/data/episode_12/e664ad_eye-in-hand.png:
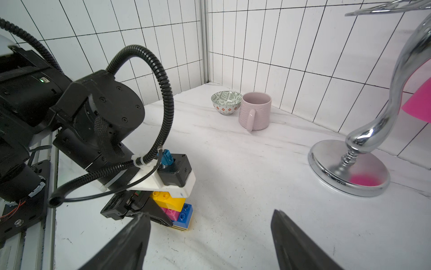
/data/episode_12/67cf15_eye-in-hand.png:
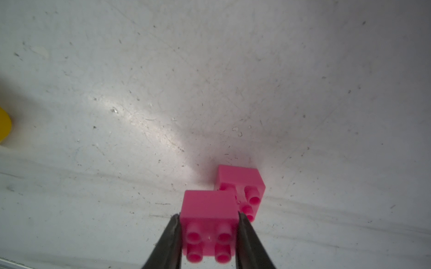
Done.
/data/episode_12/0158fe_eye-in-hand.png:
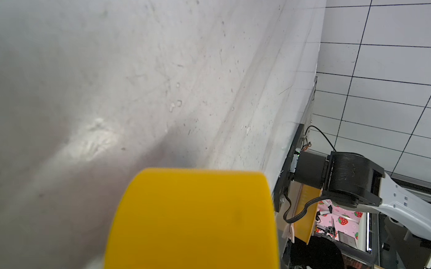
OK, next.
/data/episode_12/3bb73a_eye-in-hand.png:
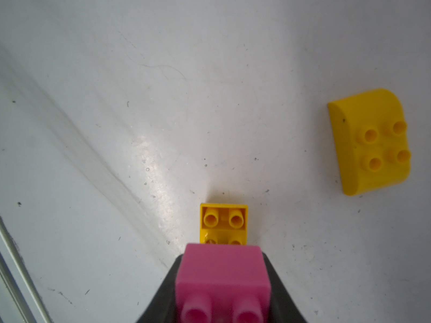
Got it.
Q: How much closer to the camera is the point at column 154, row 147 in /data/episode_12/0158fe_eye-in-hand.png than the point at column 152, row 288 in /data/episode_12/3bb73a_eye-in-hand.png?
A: 0.068 metres
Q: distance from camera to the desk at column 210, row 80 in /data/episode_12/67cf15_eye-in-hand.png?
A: roughly 0.095 metres
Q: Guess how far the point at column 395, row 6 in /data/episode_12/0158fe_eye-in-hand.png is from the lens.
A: roughly 0.453 metres
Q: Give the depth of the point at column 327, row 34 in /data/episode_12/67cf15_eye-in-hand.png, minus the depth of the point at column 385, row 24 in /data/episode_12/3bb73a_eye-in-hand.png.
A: -0.024 metres
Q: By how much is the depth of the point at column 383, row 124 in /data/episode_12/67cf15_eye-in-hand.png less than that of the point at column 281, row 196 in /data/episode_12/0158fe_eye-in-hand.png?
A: 0.291 metres
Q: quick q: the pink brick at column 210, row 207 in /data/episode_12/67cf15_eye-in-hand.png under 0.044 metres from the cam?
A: no
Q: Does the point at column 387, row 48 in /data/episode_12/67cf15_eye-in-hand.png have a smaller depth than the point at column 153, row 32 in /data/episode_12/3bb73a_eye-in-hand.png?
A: yes
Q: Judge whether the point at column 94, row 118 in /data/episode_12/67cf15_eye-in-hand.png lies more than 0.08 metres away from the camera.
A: yes
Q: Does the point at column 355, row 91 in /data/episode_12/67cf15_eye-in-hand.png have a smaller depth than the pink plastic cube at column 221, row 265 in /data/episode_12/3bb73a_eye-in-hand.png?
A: no
